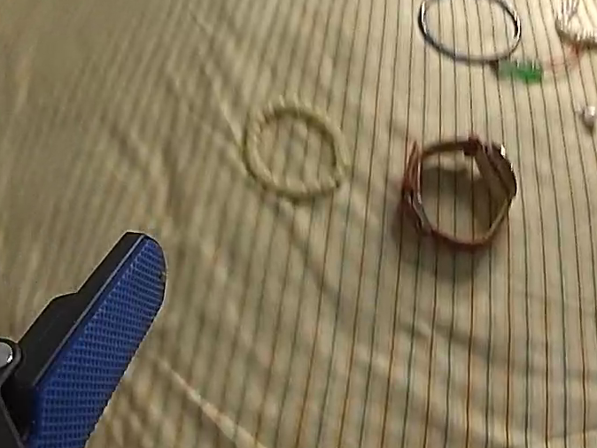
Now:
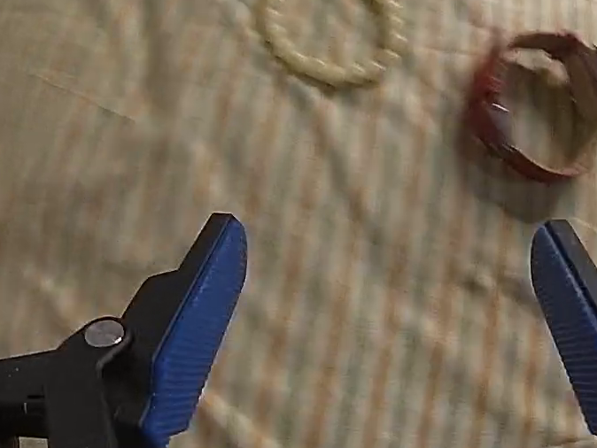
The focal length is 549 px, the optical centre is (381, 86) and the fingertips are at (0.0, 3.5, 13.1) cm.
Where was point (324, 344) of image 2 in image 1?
[303, 378]
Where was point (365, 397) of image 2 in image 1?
[335, 415]
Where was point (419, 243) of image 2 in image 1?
[369, 302]
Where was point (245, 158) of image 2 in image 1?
[240, 251]
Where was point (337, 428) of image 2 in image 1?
[315, 439]
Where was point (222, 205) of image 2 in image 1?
[223, 284]
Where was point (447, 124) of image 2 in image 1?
[385, 216]
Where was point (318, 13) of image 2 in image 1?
[286, 147]
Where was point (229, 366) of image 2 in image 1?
[234, 395]
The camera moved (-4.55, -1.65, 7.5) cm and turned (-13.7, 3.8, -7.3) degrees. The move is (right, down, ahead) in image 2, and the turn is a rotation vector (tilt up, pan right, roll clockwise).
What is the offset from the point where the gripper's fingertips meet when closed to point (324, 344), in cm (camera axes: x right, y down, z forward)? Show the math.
Match in image 1: (303, 378)
Lens distortion: too large to triangulate
Estimated depth ≈ 16.7 cm
Right of the camera ≈ -1.9 cm
Down from the camera ≈ 8.6 cm
From the fingertips = (right, down, depth) - fingertips = (-1.9, 8.6, 16.7) - (0.0, 3.5, 13.1) = (-1.9, 5.1, 3.6) cm
Is that point where the fingertips would close? no
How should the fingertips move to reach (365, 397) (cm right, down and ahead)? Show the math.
Match in image 1: (335, 415)
Lens distortion: too large to triangulate
Estimated depth ≈ 16.2 cm
Right of the camera ≈ -0.5 cm
Down from the camera ≈ 10.4 cm
From the fingertips = (right, down, depth) - fingertips = (-0.5, 10.4, 16.2) - (0.0, 3.5, 13.1) = (-0.5, 6.9, 3.1) cm
Is that point where the fingertips would close? no
